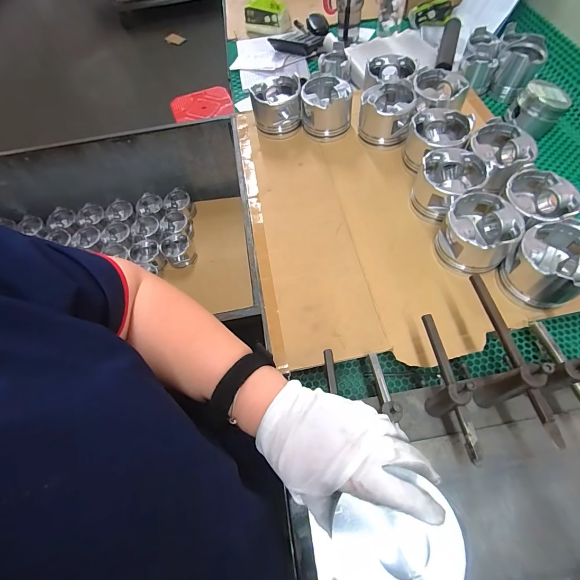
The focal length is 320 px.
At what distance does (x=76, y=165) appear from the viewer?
1192 mm

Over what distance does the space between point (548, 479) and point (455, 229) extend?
316mm

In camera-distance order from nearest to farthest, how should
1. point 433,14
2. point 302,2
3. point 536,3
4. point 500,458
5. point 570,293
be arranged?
point 500,458 → point 570,293 → point 536,3 → point 433,14 → point 302,2

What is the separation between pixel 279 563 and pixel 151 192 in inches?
53.44

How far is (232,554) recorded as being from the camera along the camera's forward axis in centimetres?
22.0

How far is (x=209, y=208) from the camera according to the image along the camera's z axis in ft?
4.46

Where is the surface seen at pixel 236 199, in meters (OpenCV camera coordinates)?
(-0.224, -0.388, 1.356)

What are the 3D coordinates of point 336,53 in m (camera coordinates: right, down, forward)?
(0.134, -0.669, 0.886)

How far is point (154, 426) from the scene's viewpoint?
20.7 centimetres

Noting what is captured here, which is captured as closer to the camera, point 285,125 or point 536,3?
point 285,125

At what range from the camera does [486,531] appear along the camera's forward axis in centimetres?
31.5

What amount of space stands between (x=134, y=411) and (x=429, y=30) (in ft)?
4.67

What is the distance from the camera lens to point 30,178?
1188 mm

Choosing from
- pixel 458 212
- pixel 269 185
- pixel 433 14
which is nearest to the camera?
pixel 458 212

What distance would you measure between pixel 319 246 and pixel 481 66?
71.9 cm

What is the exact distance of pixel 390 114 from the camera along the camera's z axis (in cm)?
59.3

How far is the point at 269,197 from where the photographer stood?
24.31 inches

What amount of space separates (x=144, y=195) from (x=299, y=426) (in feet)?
4.20

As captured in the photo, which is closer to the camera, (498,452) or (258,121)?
(498,452)

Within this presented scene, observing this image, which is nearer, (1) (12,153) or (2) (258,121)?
(2) (258,121)

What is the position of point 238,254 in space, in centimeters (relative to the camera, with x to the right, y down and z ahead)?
(-19.4, -13.6, 122.3)

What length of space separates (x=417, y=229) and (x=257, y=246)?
284mm

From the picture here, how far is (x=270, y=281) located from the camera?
20.49 inches
